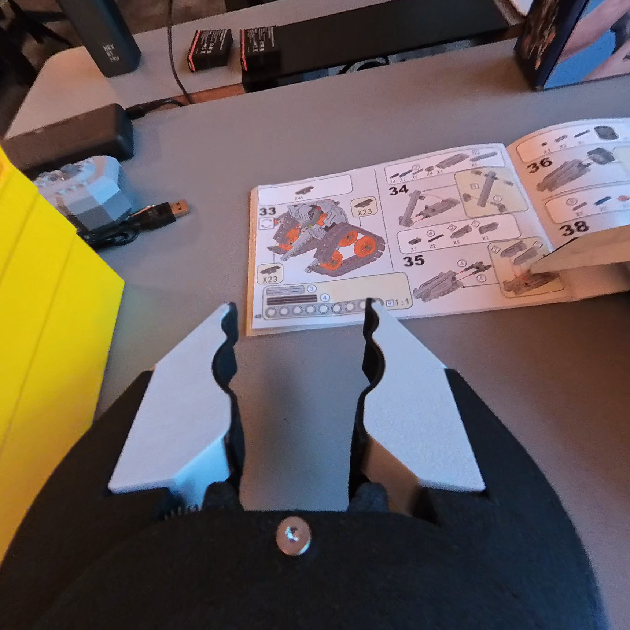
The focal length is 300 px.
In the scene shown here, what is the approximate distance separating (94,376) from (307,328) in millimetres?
133

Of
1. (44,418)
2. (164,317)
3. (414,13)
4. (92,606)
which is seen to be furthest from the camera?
(414,13)

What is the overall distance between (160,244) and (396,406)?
8.62 inches

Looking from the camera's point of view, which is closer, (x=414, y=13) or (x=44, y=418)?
(x=44, y=418)

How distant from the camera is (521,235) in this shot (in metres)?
0.189

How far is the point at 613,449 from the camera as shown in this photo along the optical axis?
0.138m

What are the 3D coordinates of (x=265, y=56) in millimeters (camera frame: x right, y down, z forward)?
(-52, -259, 309)

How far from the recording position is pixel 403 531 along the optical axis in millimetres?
49

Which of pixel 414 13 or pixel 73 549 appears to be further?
pixel 414 13

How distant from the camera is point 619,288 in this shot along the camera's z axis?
0.543 ft

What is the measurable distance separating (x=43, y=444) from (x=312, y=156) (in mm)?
257

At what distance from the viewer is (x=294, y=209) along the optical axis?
0.222 meters

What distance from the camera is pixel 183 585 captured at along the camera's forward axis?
0.137 ft

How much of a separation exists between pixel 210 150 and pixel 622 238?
28.7cm

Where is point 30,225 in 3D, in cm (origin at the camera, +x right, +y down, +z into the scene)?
(-13.8, -4.3, 13.9)

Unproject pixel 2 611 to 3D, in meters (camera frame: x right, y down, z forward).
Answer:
(-0.048, 0.046, 0.041)

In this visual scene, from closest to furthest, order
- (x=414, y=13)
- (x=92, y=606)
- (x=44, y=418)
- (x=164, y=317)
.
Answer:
(x=92, y=606)
(x=44, y=418)
(x=164, y=317)
(x=414, y=13)

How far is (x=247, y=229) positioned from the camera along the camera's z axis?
0.729ft

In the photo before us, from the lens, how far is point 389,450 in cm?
6.7

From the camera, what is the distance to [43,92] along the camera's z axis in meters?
0.353

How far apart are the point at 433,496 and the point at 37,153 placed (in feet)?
1.254

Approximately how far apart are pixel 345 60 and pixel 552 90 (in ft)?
0.592
